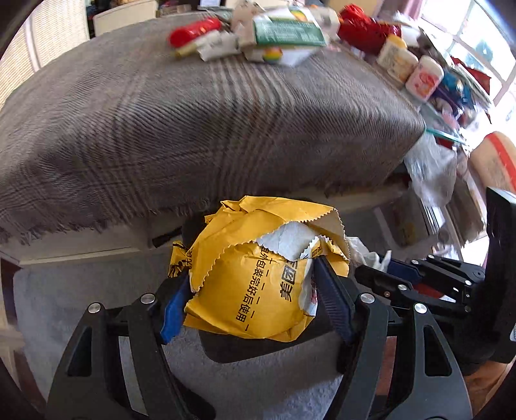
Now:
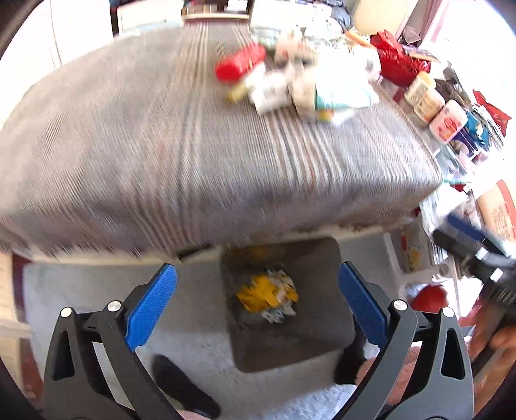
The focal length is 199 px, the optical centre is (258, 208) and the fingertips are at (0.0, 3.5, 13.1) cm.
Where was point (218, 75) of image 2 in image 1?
[171, 42]
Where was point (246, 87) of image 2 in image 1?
[196, 45]
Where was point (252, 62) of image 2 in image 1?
[204, 29]
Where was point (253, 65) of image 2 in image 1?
[206, 31]
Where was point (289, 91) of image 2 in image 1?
[238, 44]
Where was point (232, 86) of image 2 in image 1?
[182, 46]
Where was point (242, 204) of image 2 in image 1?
[176, 131]
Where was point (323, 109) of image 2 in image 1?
[266, 44]
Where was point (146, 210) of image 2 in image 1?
[86, 152]
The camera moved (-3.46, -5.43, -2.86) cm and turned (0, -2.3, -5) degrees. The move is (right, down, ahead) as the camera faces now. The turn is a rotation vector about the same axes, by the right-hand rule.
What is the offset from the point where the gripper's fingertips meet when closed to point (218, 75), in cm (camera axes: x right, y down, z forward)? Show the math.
Match in image 1: (171, 42)
Lens distortion: too large to triangulate
Depth by eye ≈ 19.7 cm
Right of the camera ≈ -4.9 cm
Down from the camera ≈ -15.9 cm
Offset = (right, down, depth) - fingertips = (-4.9, -15.9, 19.7) - (0.0, 3.5, 13.1) = (-4.9, -19.4, 6.6) cm
Between the fingers? no
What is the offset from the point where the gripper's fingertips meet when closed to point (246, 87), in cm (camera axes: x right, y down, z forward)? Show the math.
Match in image 1: (196, 45)
Lens distortion: too large to triangulate
Depth by eye ≈ 18.8 cm
Right of the camera ≈ -1.4 cm
Down from the camera ≈ -13.2 cm
Offset = (right, down, depth) - fingertips = (-1.4, -13.2, 18.8) - (0.0, 3.5, 13.1) = (-1.4, -16.7, 5.7) cm
Between the fingers? no
